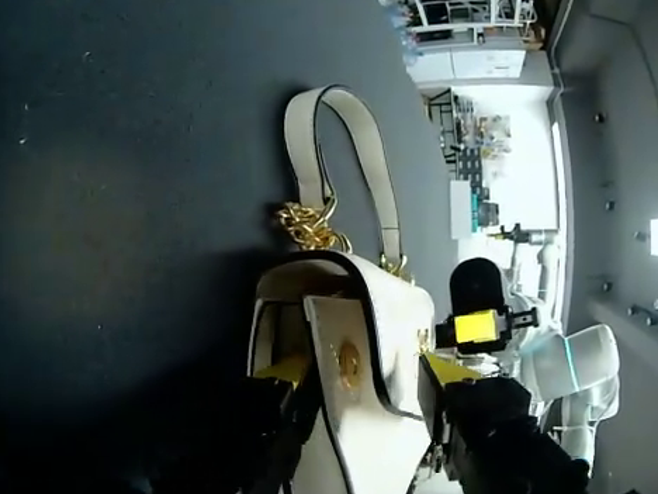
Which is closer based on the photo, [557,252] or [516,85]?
[557,252]

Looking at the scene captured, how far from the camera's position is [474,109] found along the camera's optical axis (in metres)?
4.793

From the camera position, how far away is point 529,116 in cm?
437.1

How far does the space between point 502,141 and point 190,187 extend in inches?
234.57

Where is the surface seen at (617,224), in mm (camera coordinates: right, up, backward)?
(5111, 436, -3427)

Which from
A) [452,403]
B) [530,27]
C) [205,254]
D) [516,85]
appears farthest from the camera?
[516,85]

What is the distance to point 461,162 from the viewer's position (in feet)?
16.133

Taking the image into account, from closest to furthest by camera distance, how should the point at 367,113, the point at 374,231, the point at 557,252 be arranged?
the point at 367,113 → the point at 374,231 → the point at 557,252

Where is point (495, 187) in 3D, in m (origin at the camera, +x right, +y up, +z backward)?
(3.016, 1.105, -4.765)

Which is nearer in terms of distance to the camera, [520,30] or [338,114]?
[338,114]

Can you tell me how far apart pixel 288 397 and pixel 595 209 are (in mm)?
5954

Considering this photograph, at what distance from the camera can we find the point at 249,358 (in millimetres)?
109

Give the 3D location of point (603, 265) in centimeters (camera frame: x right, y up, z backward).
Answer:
(486.4, -32.0, -362.3)

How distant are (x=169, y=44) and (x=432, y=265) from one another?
2.123 ft

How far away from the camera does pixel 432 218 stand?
2.109 feet

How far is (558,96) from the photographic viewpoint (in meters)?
3.757

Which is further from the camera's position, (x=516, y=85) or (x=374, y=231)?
(x=516, y=85)

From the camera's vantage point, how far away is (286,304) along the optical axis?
0.114 m

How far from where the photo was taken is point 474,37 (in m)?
3.191

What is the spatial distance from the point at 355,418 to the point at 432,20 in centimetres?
449.9

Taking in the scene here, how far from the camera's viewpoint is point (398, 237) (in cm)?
26.8

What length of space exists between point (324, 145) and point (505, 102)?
6124 millimetres

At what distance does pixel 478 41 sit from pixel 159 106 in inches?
197.60
